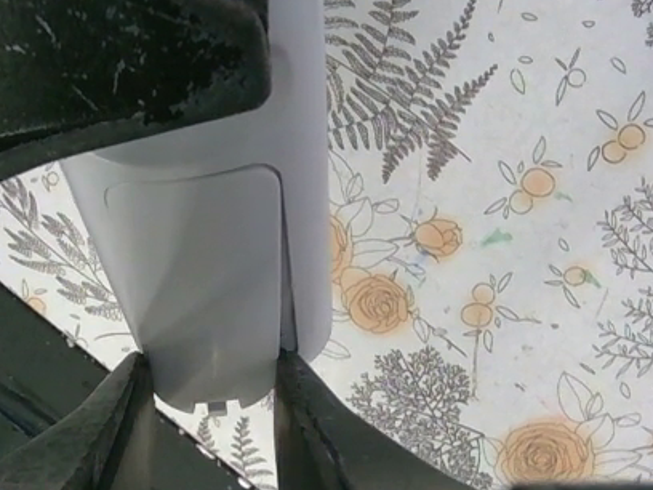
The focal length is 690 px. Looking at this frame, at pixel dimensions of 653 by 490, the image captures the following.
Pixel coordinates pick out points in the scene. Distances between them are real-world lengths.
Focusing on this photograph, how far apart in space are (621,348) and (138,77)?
283 millimetres

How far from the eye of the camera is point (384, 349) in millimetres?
321

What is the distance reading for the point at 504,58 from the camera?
0.285 metres

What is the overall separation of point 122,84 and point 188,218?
3.7 centimetres

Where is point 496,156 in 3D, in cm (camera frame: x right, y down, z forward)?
(6.7, -3.5, 29.5)

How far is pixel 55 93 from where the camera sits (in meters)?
0.077

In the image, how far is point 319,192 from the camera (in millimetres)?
118

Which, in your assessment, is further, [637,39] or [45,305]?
[45,305]

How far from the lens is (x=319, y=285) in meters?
0.131

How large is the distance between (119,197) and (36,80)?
0.035 metres

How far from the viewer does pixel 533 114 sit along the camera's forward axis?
0.289 m

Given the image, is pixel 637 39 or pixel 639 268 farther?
pixel 639 268

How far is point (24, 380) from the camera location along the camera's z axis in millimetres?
340

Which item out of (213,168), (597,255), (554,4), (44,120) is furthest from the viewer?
(597,255)

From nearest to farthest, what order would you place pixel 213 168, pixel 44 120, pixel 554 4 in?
1. pixel 44 120
2. pixel 213 168
3. pixel 554 4

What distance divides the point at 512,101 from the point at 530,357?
11.0cm

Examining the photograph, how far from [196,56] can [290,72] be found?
0.077 ft

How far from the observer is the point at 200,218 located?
0.112m

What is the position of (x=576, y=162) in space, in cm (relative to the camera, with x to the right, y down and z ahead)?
(9.7, -3.2, 29.3)

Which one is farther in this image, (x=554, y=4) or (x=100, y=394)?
(x=554, y=4)

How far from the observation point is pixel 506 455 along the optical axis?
33.0cm

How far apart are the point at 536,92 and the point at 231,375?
198mm

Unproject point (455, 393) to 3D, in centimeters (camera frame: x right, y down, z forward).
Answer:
(5.7, 6.8, 32.4)
